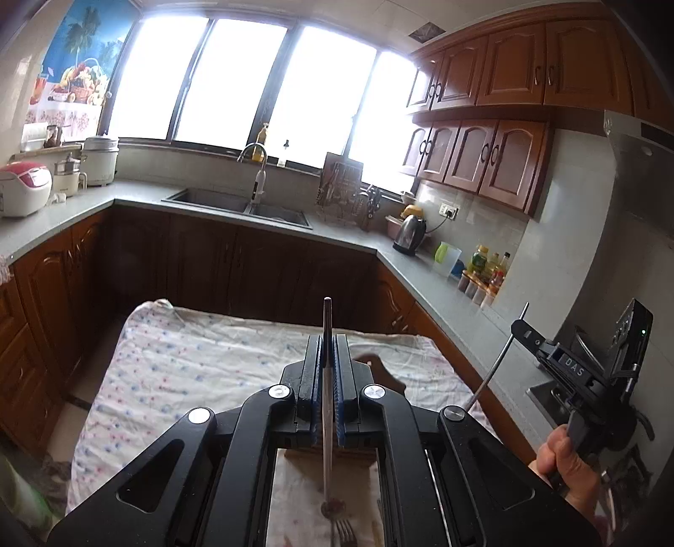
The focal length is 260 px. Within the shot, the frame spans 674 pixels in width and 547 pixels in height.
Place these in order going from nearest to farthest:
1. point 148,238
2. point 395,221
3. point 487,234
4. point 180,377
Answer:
point 180,377 < point 148,238 < point 487,234 < point 395,221

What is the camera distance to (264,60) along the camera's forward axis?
4.569ft

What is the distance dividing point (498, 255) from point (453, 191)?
0.630 meters

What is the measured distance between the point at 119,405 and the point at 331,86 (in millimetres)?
2128

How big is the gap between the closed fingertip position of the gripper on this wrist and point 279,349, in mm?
435

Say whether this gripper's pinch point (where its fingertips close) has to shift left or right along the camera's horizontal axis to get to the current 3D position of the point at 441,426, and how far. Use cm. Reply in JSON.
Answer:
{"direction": "right", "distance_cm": 3.4}

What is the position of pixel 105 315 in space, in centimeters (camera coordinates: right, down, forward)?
(-122.7, 22.2, 106.3)

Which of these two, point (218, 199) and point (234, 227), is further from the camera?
point (218, 199)

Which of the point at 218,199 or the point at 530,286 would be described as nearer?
the point at 530,286

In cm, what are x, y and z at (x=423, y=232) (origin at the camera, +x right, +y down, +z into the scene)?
(55.1, -24.5, 135.7)

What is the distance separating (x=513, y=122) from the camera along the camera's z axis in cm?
79.1

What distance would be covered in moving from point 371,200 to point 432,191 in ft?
1.950

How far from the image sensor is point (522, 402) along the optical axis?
0.469 metres

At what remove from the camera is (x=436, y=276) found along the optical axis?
124.3 cm

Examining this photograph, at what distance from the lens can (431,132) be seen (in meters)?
1.426

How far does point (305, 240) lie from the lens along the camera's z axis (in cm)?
127.2

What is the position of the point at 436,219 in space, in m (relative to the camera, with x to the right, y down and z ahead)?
(0.814, -0.409, 1.733)

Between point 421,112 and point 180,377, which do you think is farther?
point 421,112

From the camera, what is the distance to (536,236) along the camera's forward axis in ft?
2.489

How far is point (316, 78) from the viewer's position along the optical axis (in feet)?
5.033

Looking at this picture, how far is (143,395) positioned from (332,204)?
1511 mm

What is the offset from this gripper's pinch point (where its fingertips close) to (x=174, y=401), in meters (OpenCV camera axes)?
(-0.244, 0.169, 0.206)

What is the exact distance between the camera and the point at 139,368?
0.359 m

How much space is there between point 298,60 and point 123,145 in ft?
4.739

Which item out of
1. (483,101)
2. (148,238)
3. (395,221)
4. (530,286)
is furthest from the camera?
(395,221)

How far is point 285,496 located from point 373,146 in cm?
210.2

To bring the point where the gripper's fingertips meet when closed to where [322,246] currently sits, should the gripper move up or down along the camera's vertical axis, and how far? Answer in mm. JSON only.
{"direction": "up", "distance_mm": 185}
